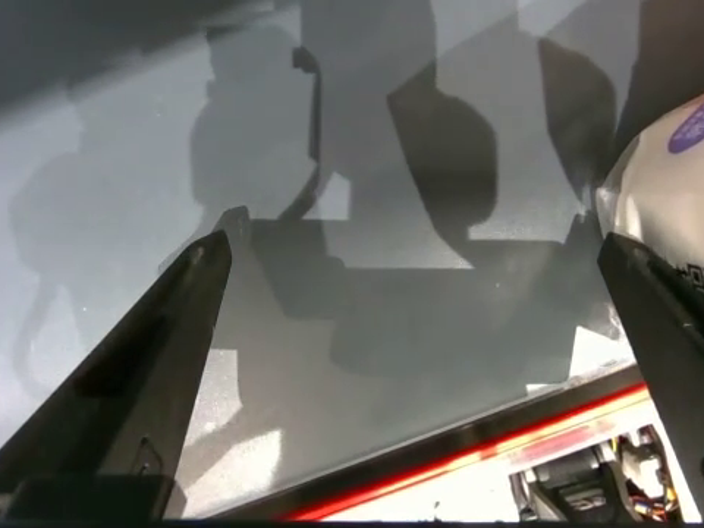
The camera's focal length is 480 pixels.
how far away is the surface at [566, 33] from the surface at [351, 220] Looks like 3.2 inches.
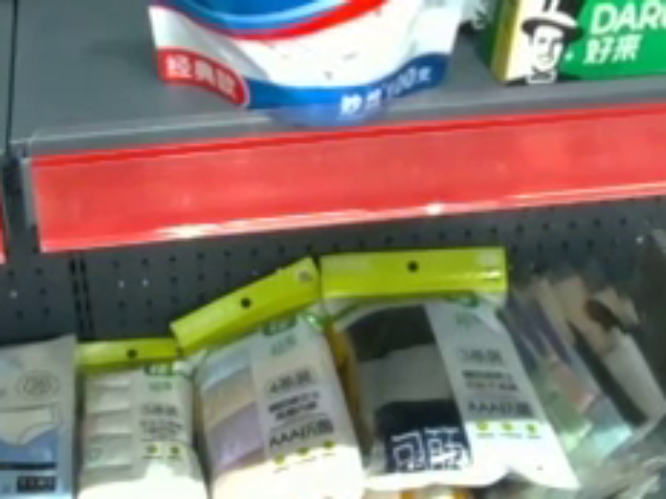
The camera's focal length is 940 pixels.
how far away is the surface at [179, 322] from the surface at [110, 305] Looks like 2.4 inches.
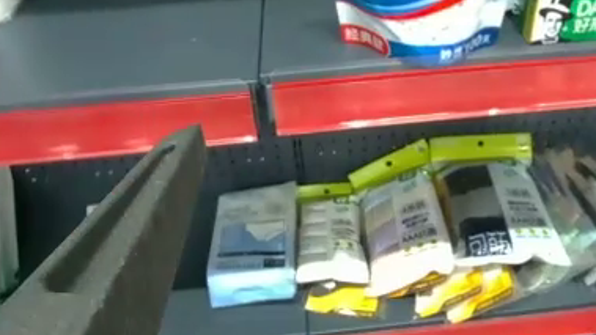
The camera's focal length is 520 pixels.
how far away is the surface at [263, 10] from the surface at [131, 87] Looks like 5.8 inches.
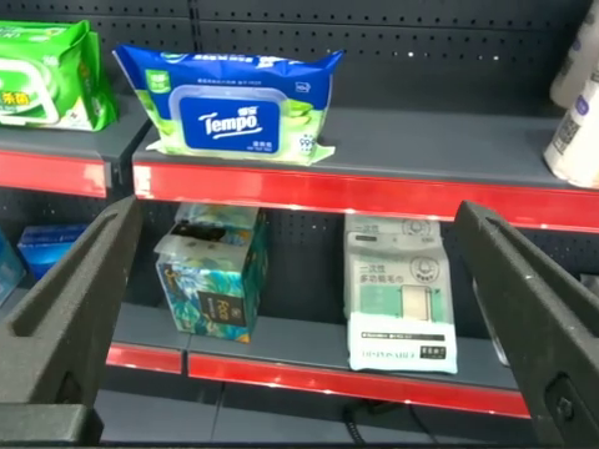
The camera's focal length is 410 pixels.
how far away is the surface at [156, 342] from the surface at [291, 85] Looks like 19.9 inches.
